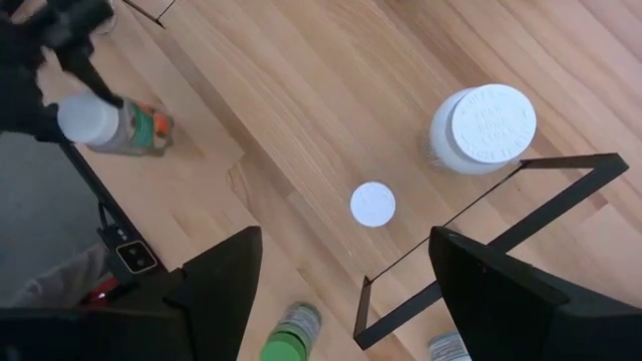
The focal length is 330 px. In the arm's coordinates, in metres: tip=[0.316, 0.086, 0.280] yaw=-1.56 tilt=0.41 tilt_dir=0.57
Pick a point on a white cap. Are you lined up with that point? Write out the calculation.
White cap: pixel (87, 116)
Where the gripper would land: (378, 203)
Gap right in the image ≈ -0.263 m
Gap up in the image ≈ 0.079 m
Image right, in the arm's axes = (cos(yaw), sin(yaw)) = (cos(-1.56), sin(-1.56)) = (0.011, -1.000)
Image up, in the arm's axes = (-sin(yaw), cos(yaw)) = (1.000, 0.011)
Move = gap right × image right + gap up × image up = -0.263 × (0.011, -1.000) + 0.079 × (1.000, 0.011) = (0.076, 0.264) m
Goal = tip + move = (0.316, 0.086) + (0.076, 0.264) = (0.392, 0.350) m
Distance to move = √(0.076² + 0.264²) = 0.275 m
Lined up (within 0.02 m)? 0.275 ≥ 0.02, so no
